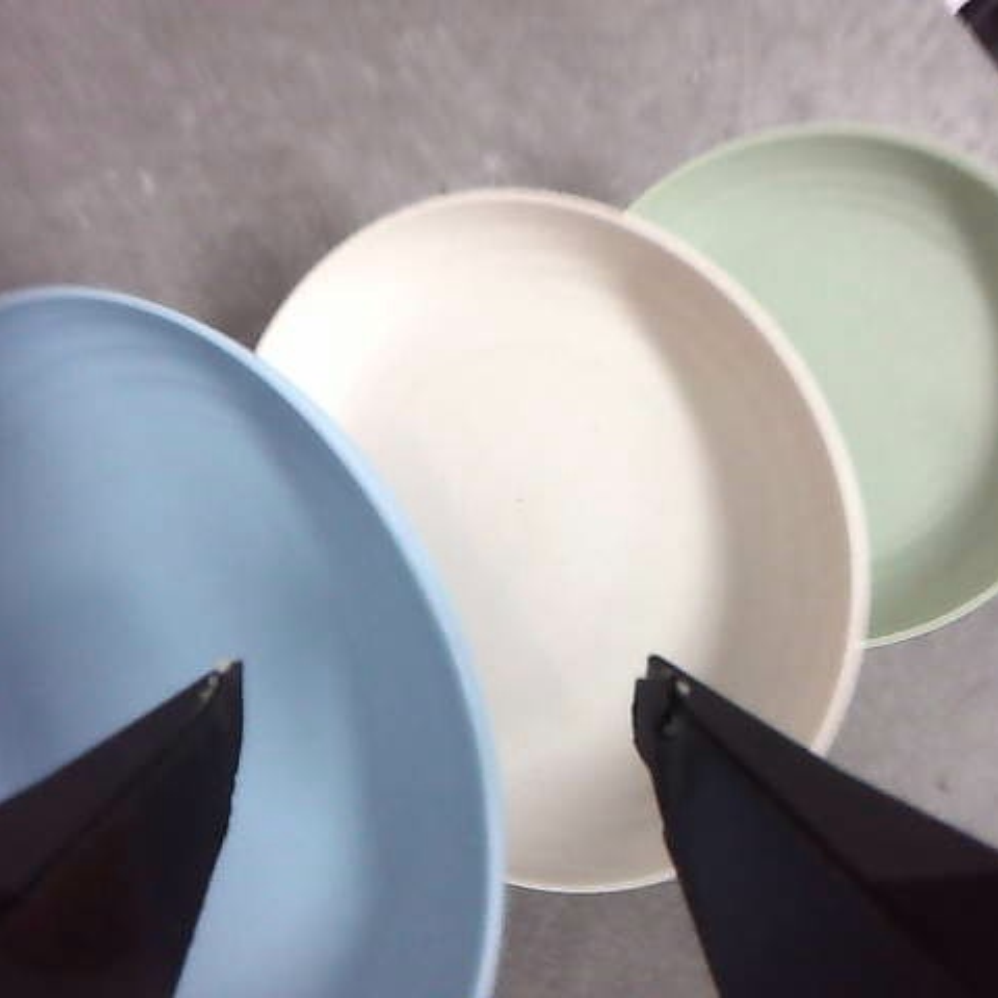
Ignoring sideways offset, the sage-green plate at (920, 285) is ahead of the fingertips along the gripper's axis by 251 mm.
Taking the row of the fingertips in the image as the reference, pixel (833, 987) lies below it.
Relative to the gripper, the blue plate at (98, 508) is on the left.
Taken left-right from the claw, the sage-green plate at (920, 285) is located 181 mm right.
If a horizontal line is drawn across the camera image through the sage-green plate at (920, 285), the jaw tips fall below it.
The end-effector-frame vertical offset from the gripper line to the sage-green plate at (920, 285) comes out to 22 mm up.
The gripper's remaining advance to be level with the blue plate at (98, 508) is 102 mm.
